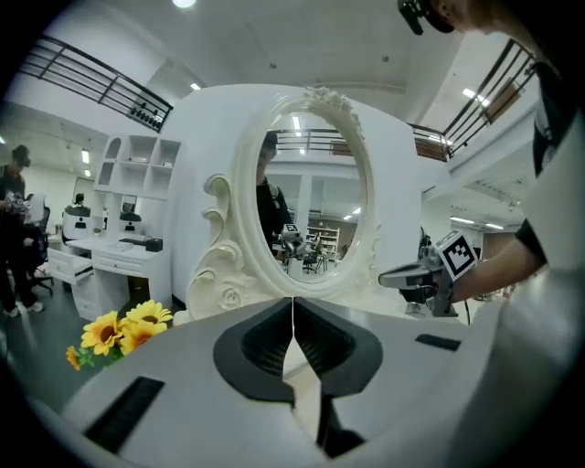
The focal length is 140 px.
- Find the depth of the point at (360, 126). Report lengths in centimetres. Number only.
= 43.3
- What distance separates the point at (367, 251) from the camera (centimetres)? Number only.
= 49.8
- Which is closer: the point at (215, 287), the point at (286, 104)?
= point at (215, 287)
- depth of the point at (294, 152)
Report lengths in centimetres. Number only.
= 296.8
- Work out how far the point at (323, 118) is from the camera's viewpoint. Report lengths in centimetres. Number only.
= 41.6
- Estimate the distance from the camera to the point at (247, 186). Report lengths in centimetres. Number only.
= 25.2
- The point at (247, 186) from the point at (360, 126), distance (centimetres)? Number only.
= 51.6
- how far is the point at (286, 104) from the point at (323, 118) in real life
Report lengths in centimetres. Number only.
= 20.6
